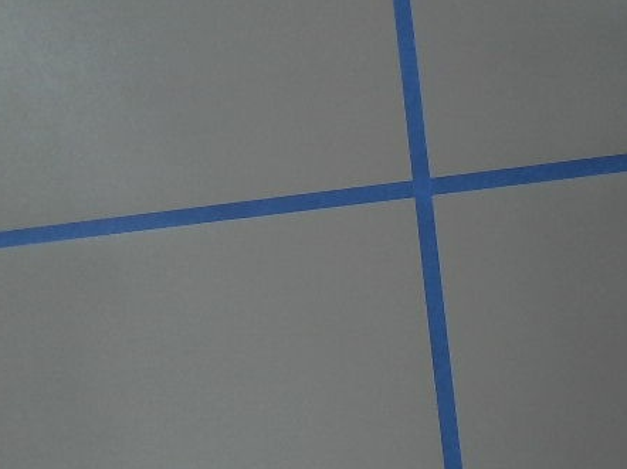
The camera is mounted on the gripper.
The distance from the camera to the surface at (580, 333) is 35.2 cm.
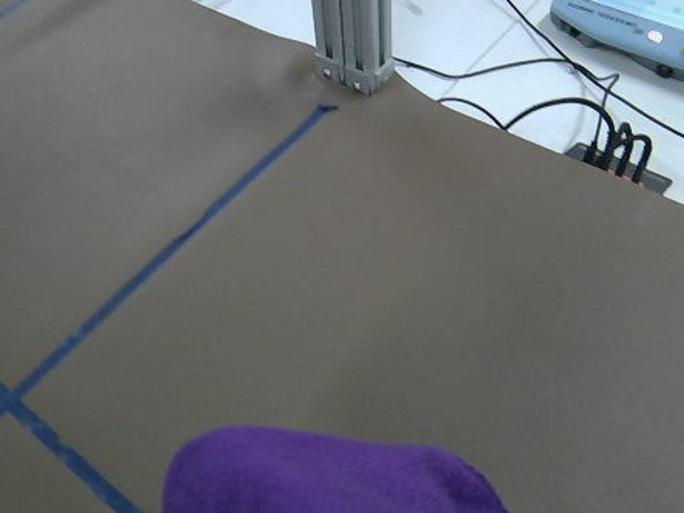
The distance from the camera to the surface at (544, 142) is 71.6 cm.
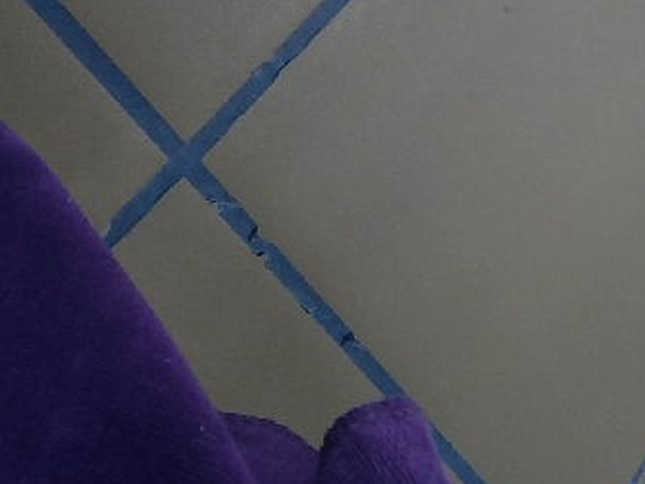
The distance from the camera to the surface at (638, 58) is 53.5 cm.
